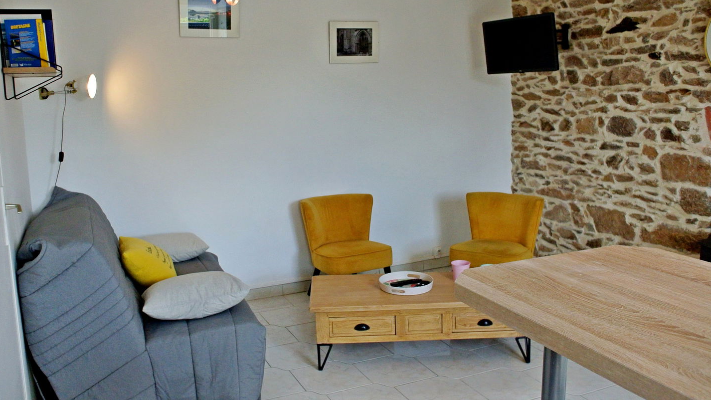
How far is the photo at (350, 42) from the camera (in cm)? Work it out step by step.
Opposite edges: (329, 40), (378, 40)
Real size ≈ 36.5 cm
Apparent size = 378 - 329 = 49 px
Focal length ≈ 600 px
Depth = focal length × real size / apparent size = 600 × 36.5 / 49 = 446.9 cm
